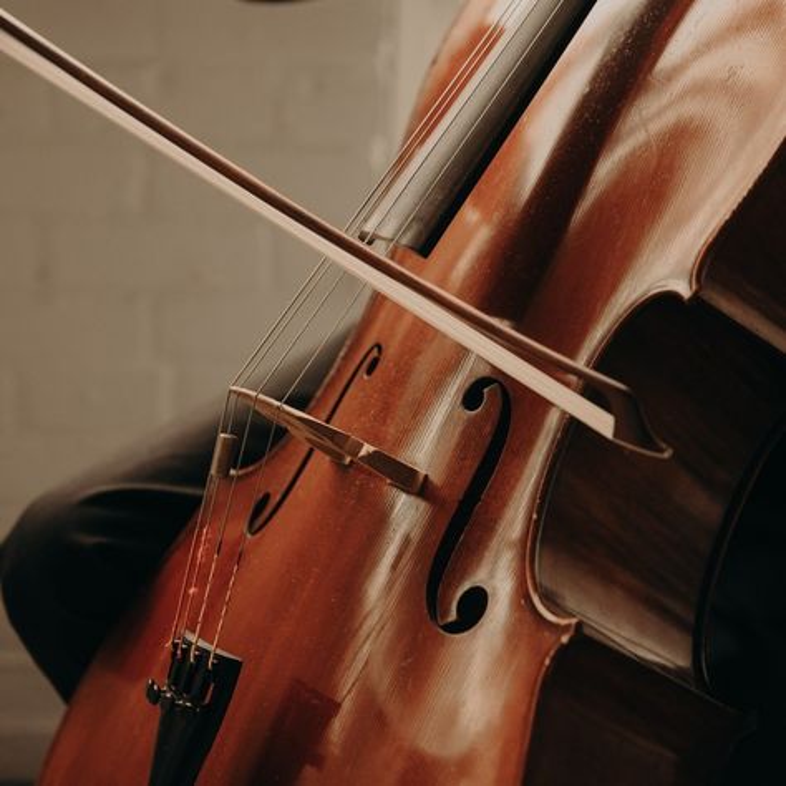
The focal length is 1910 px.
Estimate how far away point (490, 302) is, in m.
1.046
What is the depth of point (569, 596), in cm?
98.8
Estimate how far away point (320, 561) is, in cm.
102.8
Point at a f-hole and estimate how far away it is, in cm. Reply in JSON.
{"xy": [466, 509], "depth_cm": 99.2}
